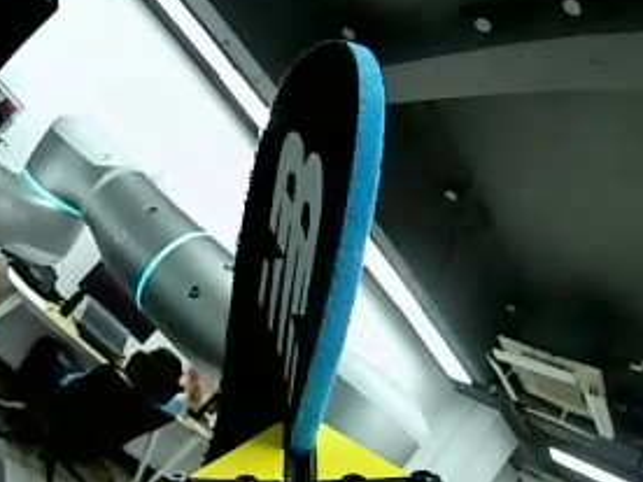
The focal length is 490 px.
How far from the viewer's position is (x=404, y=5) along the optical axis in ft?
8.90

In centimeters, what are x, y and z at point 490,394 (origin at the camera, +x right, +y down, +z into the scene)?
(167.1, 151.3, 449.9)

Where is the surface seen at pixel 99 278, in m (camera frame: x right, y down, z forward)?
(-1.380, 0.234, 2.838)

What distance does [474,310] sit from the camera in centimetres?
424.5

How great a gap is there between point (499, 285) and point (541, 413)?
1.25 meters

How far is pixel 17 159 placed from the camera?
101.58 inches

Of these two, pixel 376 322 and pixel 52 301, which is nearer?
pixel 52 301

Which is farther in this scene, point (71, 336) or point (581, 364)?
point (581, 364)

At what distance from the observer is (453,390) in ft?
15.68

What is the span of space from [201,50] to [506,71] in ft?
6.07

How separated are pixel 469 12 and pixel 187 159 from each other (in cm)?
202.5

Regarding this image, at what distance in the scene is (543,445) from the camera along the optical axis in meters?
4.61

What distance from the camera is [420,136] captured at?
11.978 feet

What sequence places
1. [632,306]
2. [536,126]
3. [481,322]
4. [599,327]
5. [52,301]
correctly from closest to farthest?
[52,301] → [536,126] → [632,306] → [599,327] → [481,322]

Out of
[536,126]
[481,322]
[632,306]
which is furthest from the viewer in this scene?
[481,322]

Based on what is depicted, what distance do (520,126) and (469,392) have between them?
2.95 m

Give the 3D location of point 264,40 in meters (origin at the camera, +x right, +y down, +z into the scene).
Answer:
(-0.368, -1.314, 3.029)

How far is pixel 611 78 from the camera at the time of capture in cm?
171.2

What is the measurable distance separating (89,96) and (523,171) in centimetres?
290.2

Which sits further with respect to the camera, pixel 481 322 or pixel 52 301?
pixel 481 322

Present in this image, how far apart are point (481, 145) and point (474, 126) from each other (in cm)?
15.5

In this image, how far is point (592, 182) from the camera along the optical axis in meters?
2.72

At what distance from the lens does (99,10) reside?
8.975 feet
